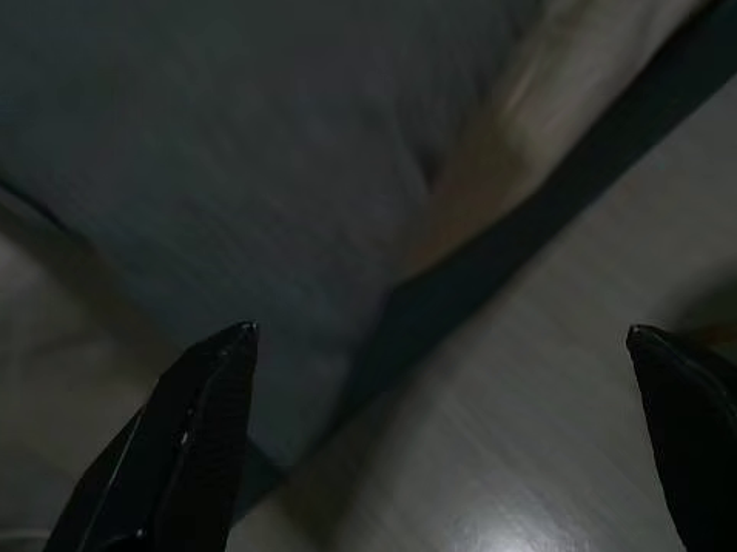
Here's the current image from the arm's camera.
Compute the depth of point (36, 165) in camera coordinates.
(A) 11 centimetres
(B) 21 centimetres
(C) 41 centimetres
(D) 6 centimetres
(B)
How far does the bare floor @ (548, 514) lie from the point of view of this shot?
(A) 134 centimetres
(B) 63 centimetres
(B)
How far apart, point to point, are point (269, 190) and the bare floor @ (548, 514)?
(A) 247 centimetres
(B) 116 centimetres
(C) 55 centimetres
(C)
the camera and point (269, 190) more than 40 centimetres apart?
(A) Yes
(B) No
(B)
